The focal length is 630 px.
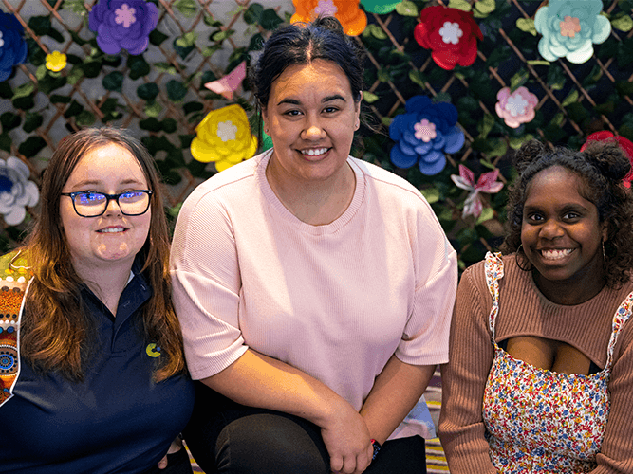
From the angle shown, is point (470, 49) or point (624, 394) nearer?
point (624, 394)

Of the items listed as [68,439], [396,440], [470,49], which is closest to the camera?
[68,439]

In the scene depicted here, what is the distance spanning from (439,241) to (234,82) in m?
1.24

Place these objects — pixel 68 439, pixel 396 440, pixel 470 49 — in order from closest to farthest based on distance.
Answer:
1. pixel 68 439
2. pixel 396 440
3. pixel 470 49

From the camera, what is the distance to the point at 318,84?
46.1 inches

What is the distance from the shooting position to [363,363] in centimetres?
127

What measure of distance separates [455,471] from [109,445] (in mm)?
674

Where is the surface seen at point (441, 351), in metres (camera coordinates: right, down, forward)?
(0.26, 0.24, 1.30)

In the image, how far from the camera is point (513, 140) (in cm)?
238

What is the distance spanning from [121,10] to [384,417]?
1744 millimetres

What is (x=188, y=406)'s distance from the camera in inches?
47.6

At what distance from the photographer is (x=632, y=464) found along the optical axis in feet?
3.71

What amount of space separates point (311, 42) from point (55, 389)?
78 cm

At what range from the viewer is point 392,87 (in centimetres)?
238

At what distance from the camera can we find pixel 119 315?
115 cm

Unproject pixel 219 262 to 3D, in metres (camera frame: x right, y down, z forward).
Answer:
(-0.19, 0.05, 1.21)

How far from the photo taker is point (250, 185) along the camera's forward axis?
128 centimetres

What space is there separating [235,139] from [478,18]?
100cm

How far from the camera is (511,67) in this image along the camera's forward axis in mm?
2418

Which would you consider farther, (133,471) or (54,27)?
(54,27)

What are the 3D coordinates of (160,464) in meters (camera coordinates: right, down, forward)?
(-0.31, 0.45, 1.23)

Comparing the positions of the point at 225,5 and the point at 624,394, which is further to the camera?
the point at 225,5

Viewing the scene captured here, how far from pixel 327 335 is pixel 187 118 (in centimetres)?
150
